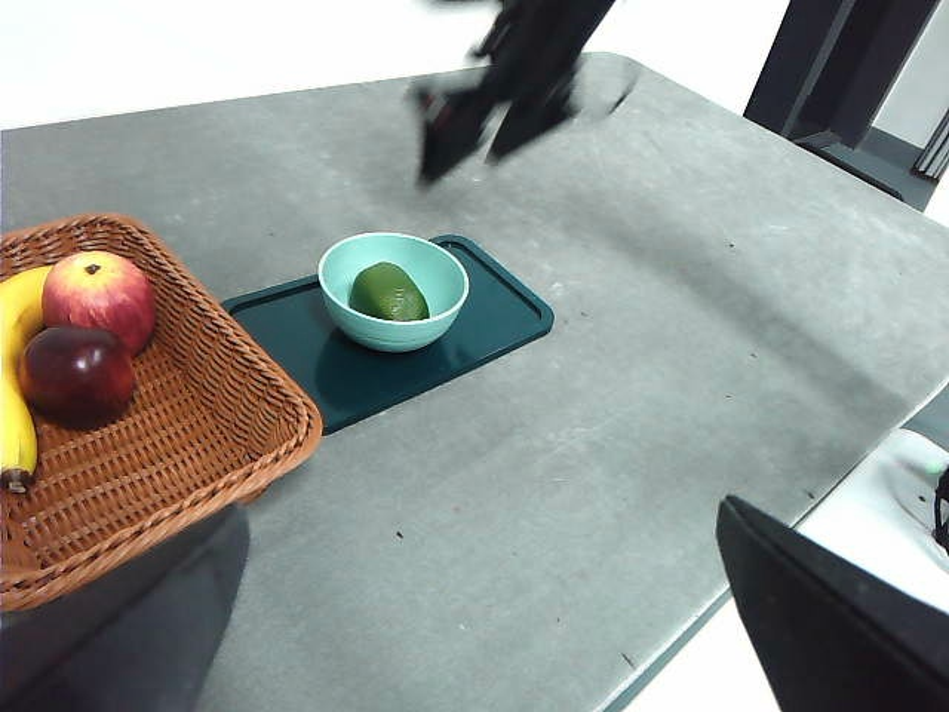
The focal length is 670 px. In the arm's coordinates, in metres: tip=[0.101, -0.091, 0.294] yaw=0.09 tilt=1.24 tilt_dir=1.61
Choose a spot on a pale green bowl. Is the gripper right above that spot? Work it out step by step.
Pale green bowl: at (393, 335)
Going straight down, the gripper lands: below the image
Error right in the image: about -0.041 m
Error up in the image: about 0.335 m
Image right, in the arm's axes = (cos(yaw), sin(yaw)) = (cos(0.09), sin(0.09)) = (0.996, 0.090)
Image up, in the arm's axes = (-sin(yaw), cos(yaw)) = (-0.090, 0.996)
Move = error right * image right + error up * image up = -0.041 * (0.996, 0.090) + 0.335 * (-0.090, 0.996) = (-0.071, 0.330) m
New position = tip + move = (0.101, -0.091) + (-0.071, 0.330) = (0.030, 0.239) m
Distance to move = sqrt((-0.071)^2 + 0.330^2) = 0.338 m
Lined up (within 0.02 m)? 0.338 >= 0.02, so no
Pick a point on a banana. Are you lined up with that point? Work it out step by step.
Banana: at (9, 371)
Going straight down, the gripper lands: below the image
Error right in the image: about -0.270 m
Error up in the image: about 0.241 m
Image right, in the arm's axes = (cos(yaw), sin(yaw)) = (cos(0.09), sin(0.09)) = (0.996, 0.090)
Image up, in the arm's axes = (-sin(yaw), cos(yaw)) = (-0.090, 0.996)
Move = error right * image right + error up * image up = -0.270 * (0.996, 0.090) + 0.241 * (-0.090, 0.996) = (-0.291, 0.216) m
New position = tip + move = (0.101, -0.091) + (-0.291, 0.216) = (-0.190, 0.125) m
Distance to move = sqrt((-0.291)^2 + 0.216^2) = 0.362 m
Lined up (within 0.02 m)? 0.362 >= 0.02, so no
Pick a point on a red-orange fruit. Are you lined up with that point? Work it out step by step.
Red-orange fruit: at (100, 295)
Going straight down, the gripper lands: below the image
Error right in the image: about -0.230 m
Error up in the image: about 0.291 m
Image right, in the arm's axes = (cos(yaw), sin(yaw)) = (cos(0.09), sin(0.09)) = (0.996, 0.090)
Image up, in the arm's axes = (-sin(yaw), cos(yaw)) = (-0.090, 0.996)
Move = error right * image right + error up * image up = -0.230 * (0.996, 0.090) + 0.291 * (-0.090, 0.996) = (-0.255, 0.269) m
New position = tip + move = (0.101, -0.091) + (-0.255, 0.269) = (-0.154, 0.178) m
Distance to move = sqrt((-0.255)^2 + 0.269^2) = 0.371 m
Lined up (within 0.02 m)? 0.371 >= 0.02, so no
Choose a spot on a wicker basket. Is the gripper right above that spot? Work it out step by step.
Wicker basket: at (194, 445)
Going straight down, the gripper lands: below the image
Error right in the image: about -0.158 m
Error up in the image: about 0.228 m
Image right, in the arm's axes = (cos(yaw), sin(yaw)) = (cos(0.09), sin(0.09)) = (0.996, 0.090)
Image up, in the arm's axes = (-sin(yaw), cos(yaw)) = (-0.090, 0.996)
Move = error right * image right + error up * image up = -0.158 * (0.996, 0.090) + 0.228 * (-0.090, 0.996) = (-0.178, 0.213) m
New position = tip + move = (0.101, -0.091) + (-0.178, 0.213) = (-0.077, 0.122) m
Distance to move = sqrt((-0.178)^2 + 0.213^2) = 0.278 m
Lined up (within 0.02 m)? 0.278 >= 0.02, so no
